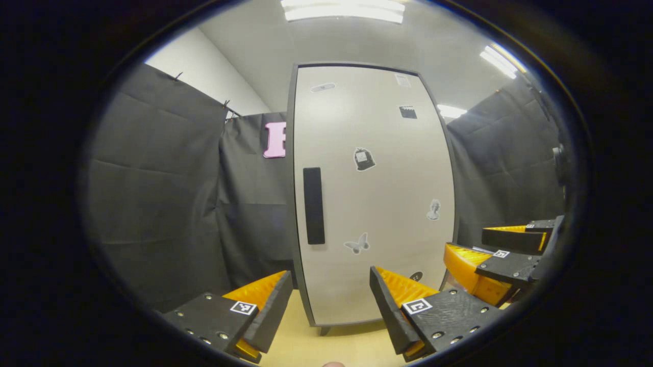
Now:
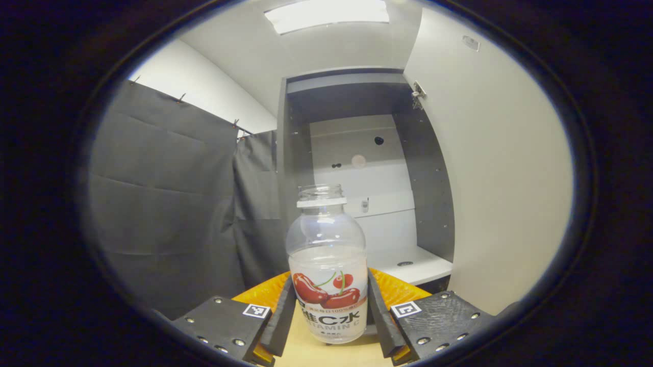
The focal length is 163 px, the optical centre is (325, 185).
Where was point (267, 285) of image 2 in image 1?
on the gripper
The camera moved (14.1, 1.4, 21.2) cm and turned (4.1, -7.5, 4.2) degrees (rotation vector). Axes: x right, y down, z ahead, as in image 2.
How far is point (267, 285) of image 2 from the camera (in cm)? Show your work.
Match in image 1: it moves with the camera, so can't triangulate
Depth ≈ 10.6 cm
